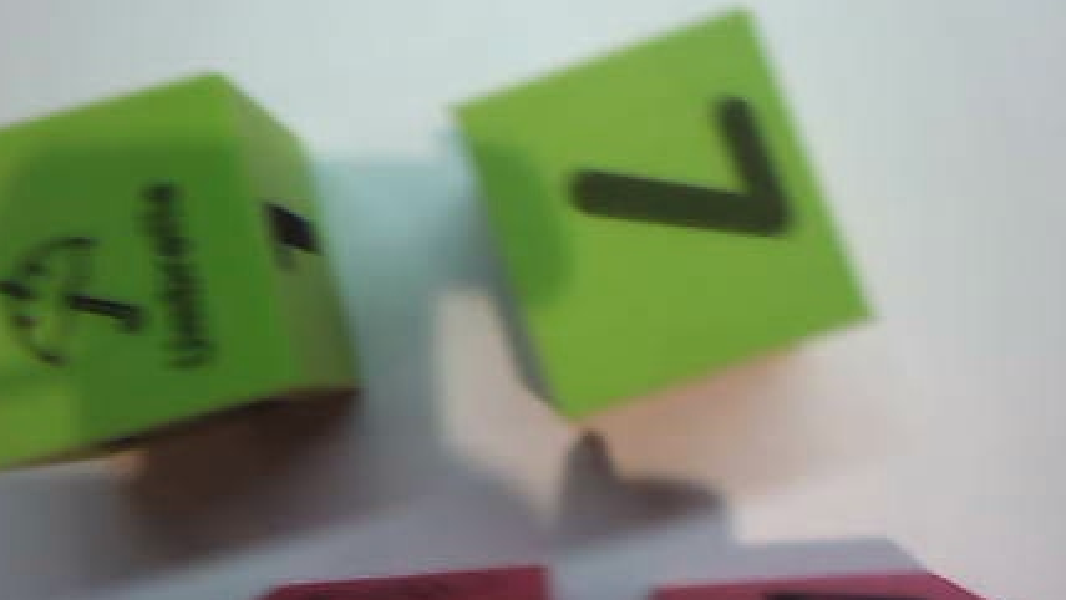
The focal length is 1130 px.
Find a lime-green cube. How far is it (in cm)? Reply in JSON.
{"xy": [125, 255], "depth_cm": 17.1}
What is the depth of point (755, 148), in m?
0.169
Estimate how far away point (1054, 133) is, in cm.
21.9
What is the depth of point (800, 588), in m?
0.198
